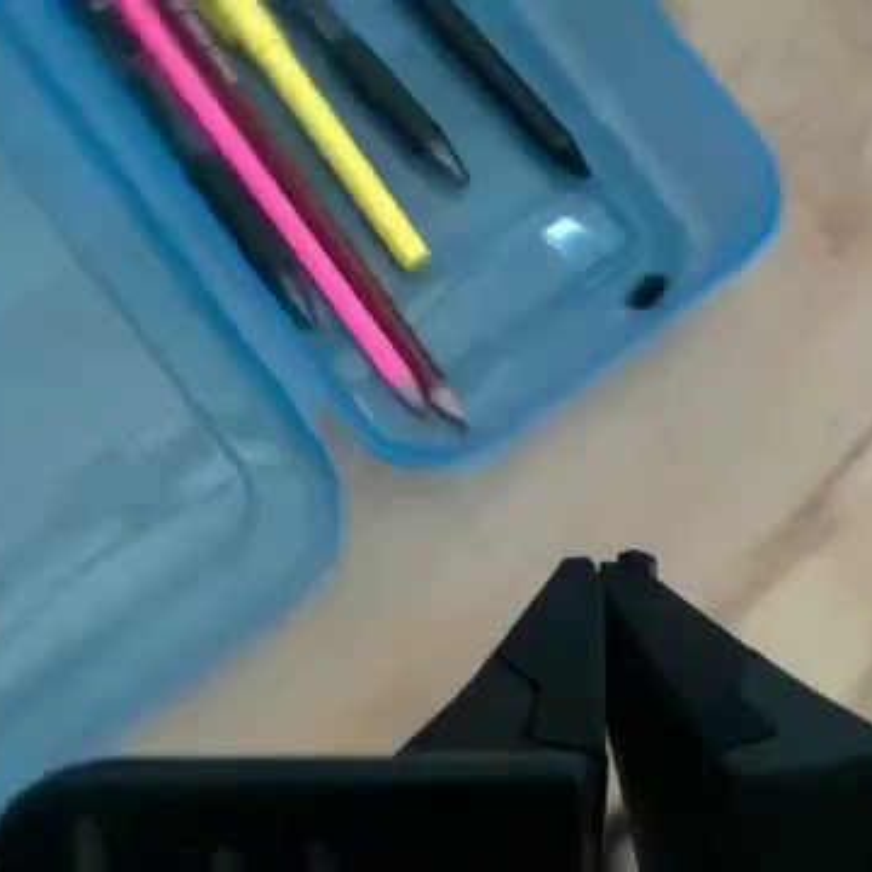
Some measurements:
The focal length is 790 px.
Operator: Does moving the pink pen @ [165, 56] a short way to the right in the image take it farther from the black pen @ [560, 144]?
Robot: no
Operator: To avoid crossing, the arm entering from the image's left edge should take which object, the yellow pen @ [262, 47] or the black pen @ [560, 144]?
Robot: the yellow pen
